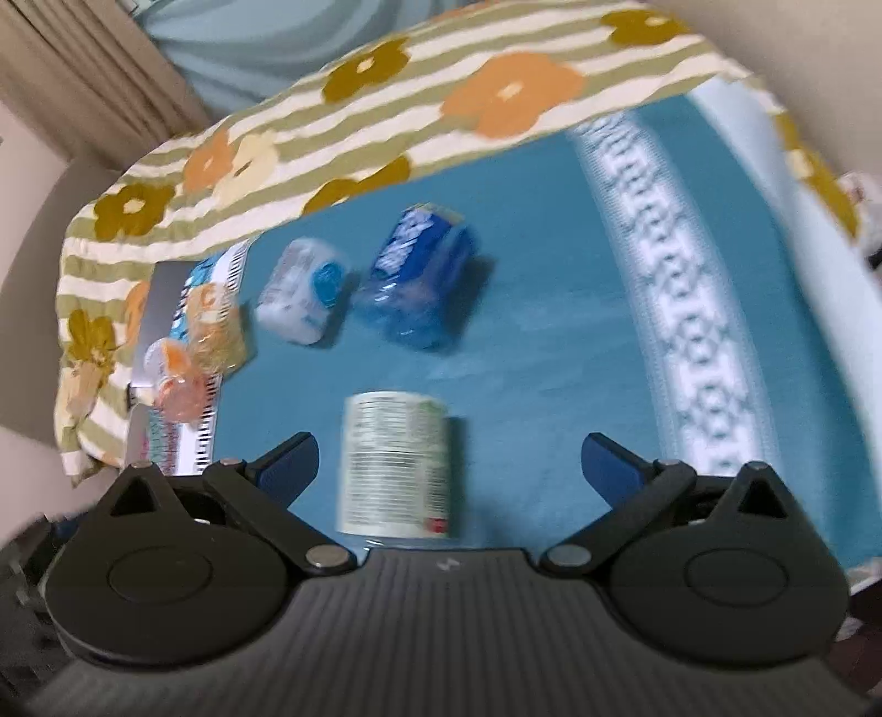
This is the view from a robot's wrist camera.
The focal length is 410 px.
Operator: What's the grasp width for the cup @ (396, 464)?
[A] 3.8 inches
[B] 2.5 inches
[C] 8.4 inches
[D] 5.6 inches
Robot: B
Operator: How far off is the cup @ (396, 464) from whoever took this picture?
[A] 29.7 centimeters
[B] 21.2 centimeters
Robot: B
